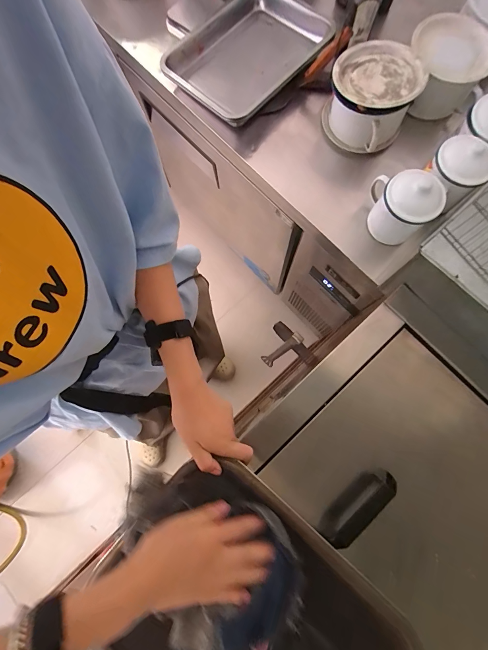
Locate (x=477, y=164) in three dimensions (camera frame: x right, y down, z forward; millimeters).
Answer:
(431, -297, 547)

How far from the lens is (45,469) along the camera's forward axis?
134.9 centimetres

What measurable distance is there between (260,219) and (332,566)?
77.6 centimetres

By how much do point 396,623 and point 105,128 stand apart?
1.878ft

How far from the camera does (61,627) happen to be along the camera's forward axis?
9.15 inches

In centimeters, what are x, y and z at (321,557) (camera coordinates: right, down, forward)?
(8.9, 26.8, 34.1)

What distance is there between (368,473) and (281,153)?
2.289 ft

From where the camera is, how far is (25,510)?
1.248 m

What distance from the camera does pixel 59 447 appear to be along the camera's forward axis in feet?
4.400

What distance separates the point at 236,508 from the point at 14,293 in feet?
1.043

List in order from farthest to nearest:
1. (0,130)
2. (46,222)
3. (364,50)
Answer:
(364,50) → (46,222) → (0,130)

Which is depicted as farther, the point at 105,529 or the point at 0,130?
the point at 105,529

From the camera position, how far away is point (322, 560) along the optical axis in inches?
13.39

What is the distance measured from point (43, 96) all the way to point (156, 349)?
25.7cm

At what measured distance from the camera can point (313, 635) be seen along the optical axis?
32.6 centimetres

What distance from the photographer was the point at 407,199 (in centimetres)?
53.6

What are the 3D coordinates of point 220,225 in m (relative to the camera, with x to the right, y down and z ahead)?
(-0.097, -0.406, 1.216)

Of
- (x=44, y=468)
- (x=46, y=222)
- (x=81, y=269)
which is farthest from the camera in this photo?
(x=44, y=468)

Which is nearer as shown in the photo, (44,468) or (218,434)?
(218,434)

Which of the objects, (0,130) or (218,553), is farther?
(218,553)

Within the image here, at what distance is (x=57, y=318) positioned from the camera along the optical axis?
258 mm

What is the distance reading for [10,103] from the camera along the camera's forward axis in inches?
6.88

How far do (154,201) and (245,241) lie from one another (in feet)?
2.679
